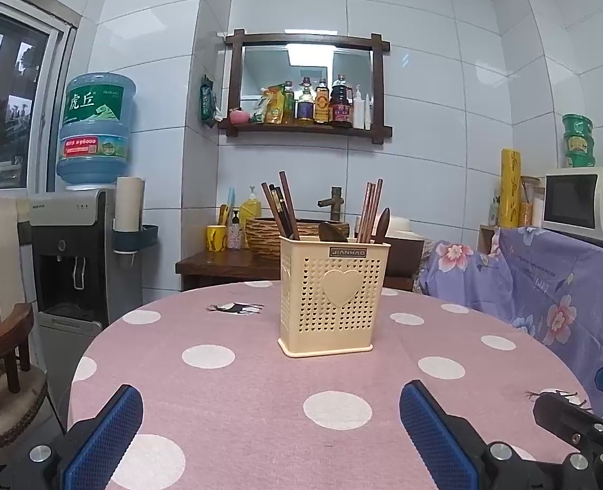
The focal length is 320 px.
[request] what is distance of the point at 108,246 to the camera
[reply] Close to 85.2 cm.
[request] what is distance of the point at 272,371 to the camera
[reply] Close to 36.6 cm.
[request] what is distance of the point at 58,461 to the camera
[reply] Close to 4.8 cm.
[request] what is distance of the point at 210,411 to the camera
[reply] Close to 27.3 cm.
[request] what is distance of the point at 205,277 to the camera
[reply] Close to 106.2 cm.
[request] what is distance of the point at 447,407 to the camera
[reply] Close to 29.7 cm.
